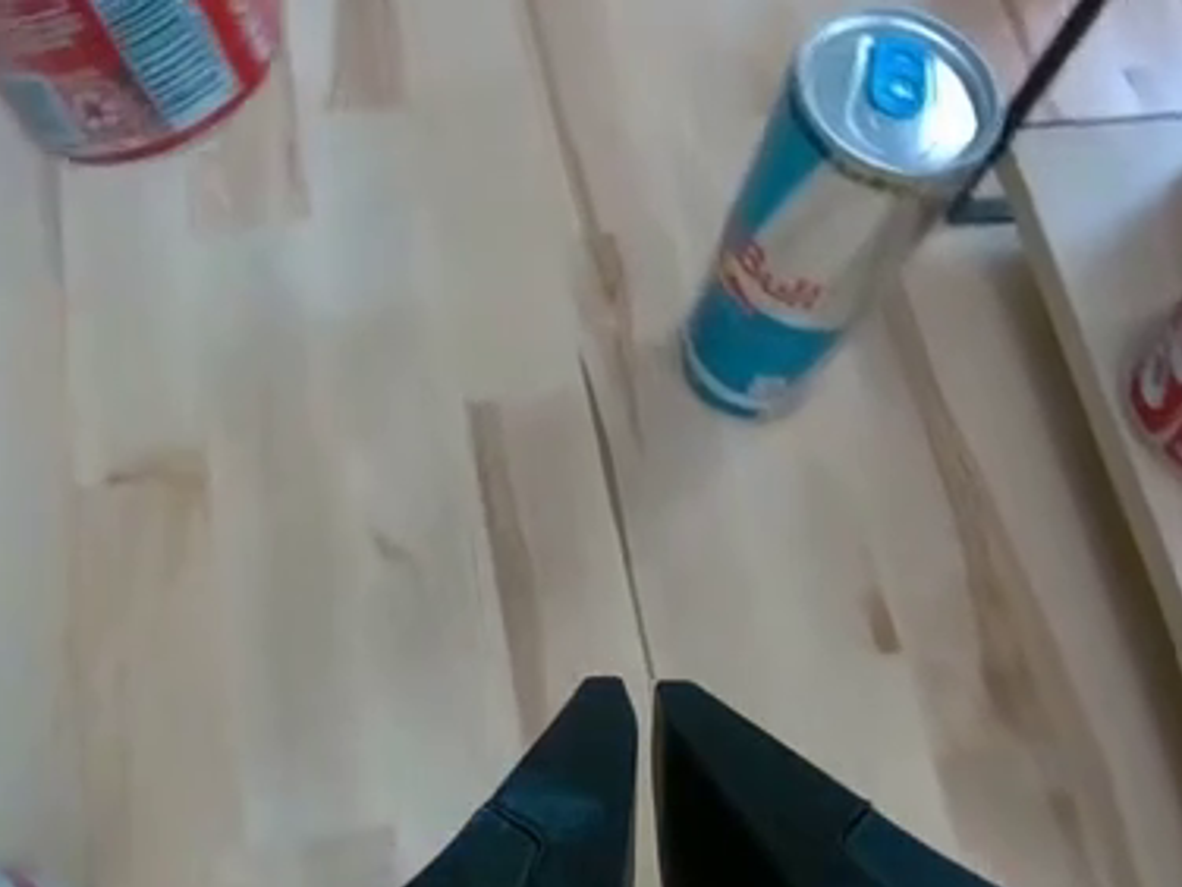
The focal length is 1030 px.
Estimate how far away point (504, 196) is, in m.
0.39
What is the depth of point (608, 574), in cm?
34.2
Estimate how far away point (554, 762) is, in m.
0.08
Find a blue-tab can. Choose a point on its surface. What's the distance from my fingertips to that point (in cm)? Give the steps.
Where the fingertips would meet: pixel (665, 734), depth ≈ 10.9 cm
Blue-tab can: pixel (881, 124), depth ≈ 24.6 cm
Forward = object depth − fingertip depth = 24.6 − 10.9 = 13.7 cm
Right of the fingertips ≈ 6.6 cm
Down from the fingertips ≈ -12.4 cm
Distance = √(forward² + right² + down²) = √(13.7² + 6.6² + (-12.4)²) = 19.6 cm
